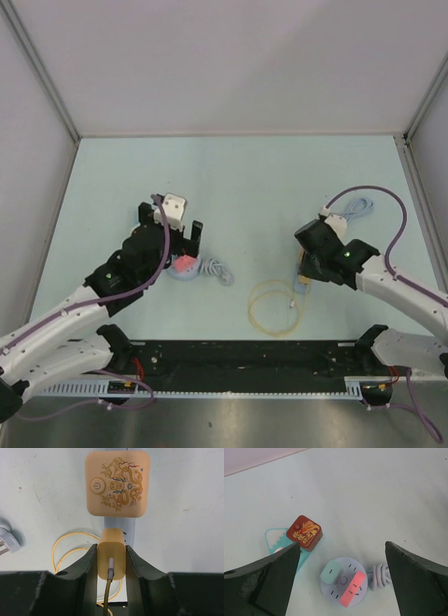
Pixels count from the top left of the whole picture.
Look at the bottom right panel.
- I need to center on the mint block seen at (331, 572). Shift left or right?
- Going by the photo, left.
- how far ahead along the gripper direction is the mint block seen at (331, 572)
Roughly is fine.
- About 1 inch.
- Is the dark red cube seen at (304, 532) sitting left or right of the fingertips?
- Going by the photo, left.
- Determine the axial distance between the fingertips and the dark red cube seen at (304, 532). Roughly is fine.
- Still 4 inches.
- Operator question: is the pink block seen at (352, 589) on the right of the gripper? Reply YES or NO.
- YES.
